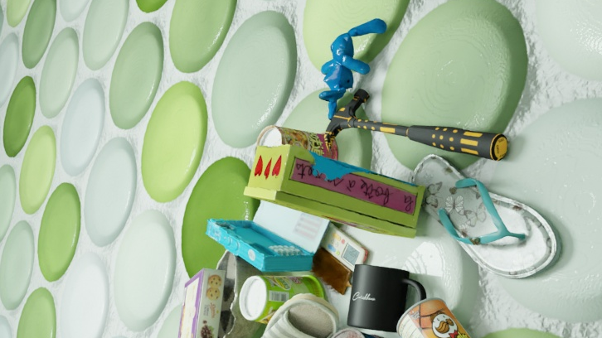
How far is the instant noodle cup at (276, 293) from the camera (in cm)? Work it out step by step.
Opposite edges: (238, 299), (325, 299)
Actual size ≈ 13.8 cm
Size in pixels = 325 - 238 = 87 px
Focal length ≈ 760 px
Distance = focal length · actual size / size in pixels = 760 · 13.8 / 87 = 120.6 cm
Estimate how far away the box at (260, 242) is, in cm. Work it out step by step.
Opposite edges: (208, 220), (315, 252)
Actual size ≈ 18.6 cm
Size in pixels = √((315 - 208)² + (252 - 220)²) = 112 px
Distance = focal length · actual size / size in pixels = 760 · 18.6 / 112 = 126.2 cm
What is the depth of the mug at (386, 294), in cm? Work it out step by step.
Opposite edges: (350, 298), (425, 298)
Actual size ≈ 10.5 cm
Size in pixels = 425 - 350 = 75 px
Distance = focal length · actual size / size in pixels = 760 · 10.5 / 75 = 106.4 cm
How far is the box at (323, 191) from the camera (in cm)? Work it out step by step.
Opposite edges: (252, 166), (419, 213)
Actual size ≈ 23.8 cm
Size in pixels = √((419 - 252)² + (213 - 166)²) = 173 px
Distance = focal length · actual size / size in pixels = 760 · 23.8 / 173 = 104.6 cm
